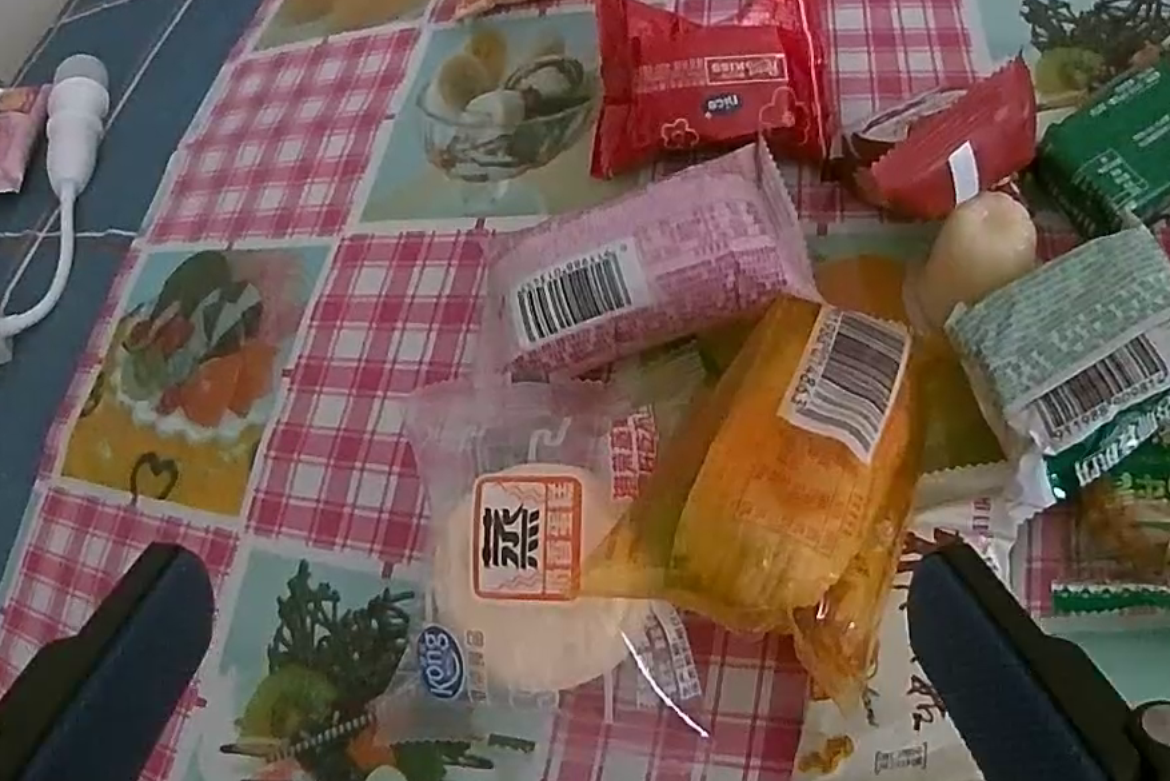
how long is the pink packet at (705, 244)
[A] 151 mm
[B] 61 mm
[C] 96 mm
[C]
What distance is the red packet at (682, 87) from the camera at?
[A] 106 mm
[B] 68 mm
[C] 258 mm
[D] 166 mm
[C]
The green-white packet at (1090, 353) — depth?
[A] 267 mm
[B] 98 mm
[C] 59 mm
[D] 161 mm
[D]
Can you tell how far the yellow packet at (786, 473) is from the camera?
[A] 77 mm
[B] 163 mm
[B]
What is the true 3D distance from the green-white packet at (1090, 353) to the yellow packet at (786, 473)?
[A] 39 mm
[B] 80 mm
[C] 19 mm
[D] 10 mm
[B]
